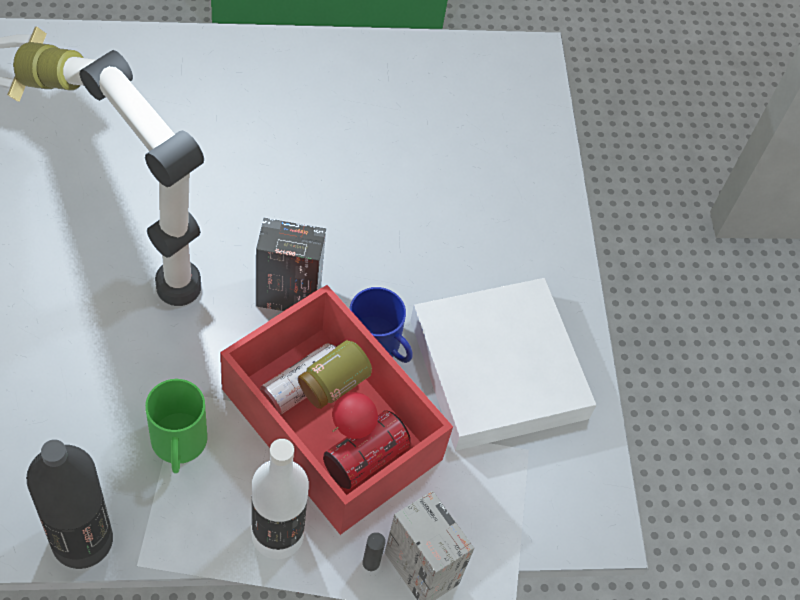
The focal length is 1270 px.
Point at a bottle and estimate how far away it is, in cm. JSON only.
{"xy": [70, 504], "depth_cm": 161.4}
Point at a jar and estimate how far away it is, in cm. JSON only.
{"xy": [335, 374], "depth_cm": 185.0}
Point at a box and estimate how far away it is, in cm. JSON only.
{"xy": [428, 548], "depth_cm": 171.5}
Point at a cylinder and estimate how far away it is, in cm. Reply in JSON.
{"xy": [373, 551], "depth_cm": 178.1}
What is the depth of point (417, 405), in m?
1.89
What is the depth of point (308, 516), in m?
1.88
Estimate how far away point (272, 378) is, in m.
1.99
